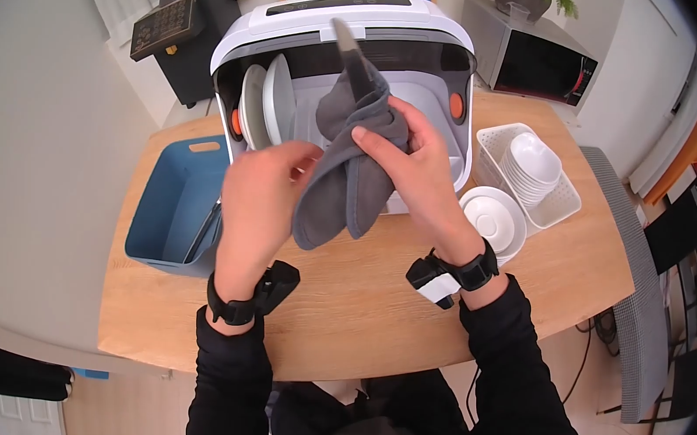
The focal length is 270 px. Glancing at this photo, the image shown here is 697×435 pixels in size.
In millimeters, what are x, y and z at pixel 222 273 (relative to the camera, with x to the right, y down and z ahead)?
(-108, 48, 210)

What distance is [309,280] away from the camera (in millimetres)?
395

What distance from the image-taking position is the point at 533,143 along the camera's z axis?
36.2cm

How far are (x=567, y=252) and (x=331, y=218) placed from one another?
46.6cm

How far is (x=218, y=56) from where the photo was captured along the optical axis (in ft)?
0.91

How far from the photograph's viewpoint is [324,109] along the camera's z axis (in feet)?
0.78

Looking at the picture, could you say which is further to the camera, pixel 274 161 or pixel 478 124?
pixel 478 124

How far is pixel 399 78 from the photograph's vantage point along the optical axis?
52.9 centimetres

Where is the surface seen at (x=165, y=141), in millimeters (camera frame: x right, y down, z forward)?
(-485, -211, 577)

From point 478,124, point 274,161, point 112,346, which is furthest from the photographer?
point 478,124

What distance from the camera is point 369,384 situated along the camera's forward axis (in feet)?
2.02

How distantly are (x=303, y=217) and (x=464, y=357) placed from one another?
1.027 feet

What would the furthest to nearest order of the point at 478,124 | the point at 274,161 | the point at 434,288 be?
1. the point at 478,124
2. the point at 434,288
3. the point at 274,161

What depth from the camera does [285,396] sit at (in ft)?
1.67

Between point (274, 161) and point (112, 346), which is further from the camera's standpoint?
point (112, 346)

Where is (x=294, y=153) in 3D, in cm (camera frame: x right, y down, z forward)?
(-4.6, -5.5, 22.5)

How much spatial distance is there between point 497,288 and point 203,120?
2.471 ft

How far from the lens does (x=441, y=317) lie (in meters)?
0.36

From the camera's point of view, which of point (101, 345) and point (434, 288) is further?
point (101, 345)

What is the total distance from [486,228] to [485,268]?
0.13 m

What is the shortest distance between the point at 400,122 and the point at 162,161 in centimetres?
43.8

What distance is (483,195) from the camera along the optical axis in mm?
362

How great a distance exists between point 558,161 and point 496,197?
0.15m
